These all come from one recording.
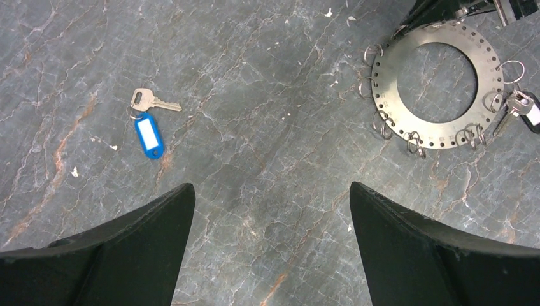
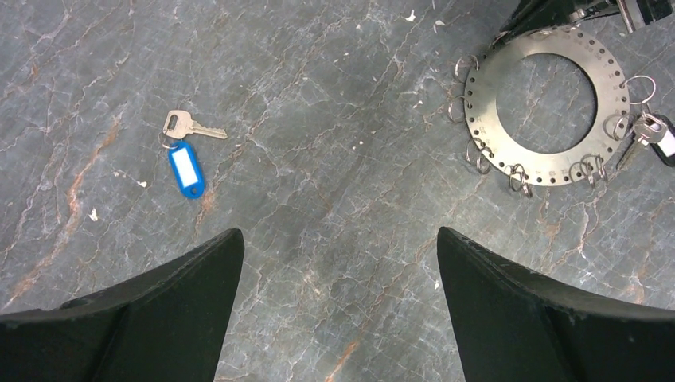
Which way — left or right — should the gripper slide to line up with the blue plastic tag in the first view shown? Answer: Left.
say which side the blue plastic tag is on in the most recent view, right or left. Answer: Left.
